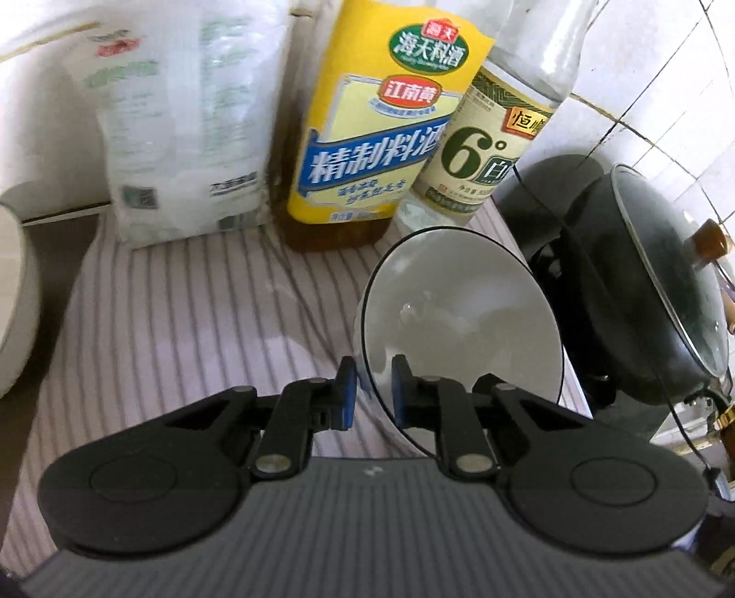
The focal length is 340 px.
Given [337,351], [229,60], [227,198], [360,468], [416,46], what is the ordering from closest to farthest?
[360,468] → [416,46] → [229,60] → [227,198] → [337,351]

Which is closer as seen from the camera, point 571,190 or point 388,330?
point 388,330

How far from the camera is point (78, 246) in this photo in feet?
0.559

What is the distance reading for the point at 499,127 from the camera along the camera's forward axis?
176mm

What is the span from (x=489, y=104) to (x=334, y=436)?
0.206 m

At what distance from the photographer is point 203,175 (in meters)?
0.163

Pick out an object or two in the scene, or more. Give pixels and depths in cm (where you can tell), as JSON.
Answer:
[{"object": "white bowl", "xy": [460, 322], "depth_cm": 19.5}, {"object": "thin black cable", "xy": [299, 285]}, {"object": "yellow-labelled cooking-wine bottle", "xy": [381, 138], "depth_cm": 15.5}, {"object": "striped cloth", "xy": [184, 322], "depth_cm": 17.8}, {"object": "vinegar bottle", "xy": [483, 152], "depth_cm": 19.4}, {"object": "white bag", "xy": [184, 129], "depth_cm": 14.3}]

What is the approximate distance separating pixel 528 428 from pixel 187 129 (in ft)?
0.610

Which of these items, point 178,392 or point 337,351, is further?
point 337,351

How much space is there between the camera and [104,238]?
181mm

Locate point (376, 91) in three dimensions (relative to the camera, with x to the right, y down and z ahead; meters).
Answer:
(0.003, -0.081, 0.129)

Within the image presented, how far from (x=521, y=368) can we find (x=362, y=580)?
0.164 metres

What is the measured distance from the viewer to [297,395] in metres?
0.092

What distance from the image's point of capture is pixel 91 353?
0.481 ft

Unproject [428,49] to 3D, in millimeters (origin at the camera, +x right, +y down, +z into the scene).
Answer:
(24, -96, 115)

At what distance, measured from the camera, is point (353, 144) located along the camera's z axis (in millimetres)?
154

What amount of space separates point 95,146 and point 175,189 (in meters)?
0.082

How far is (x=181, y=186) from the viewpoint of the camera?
0.158m
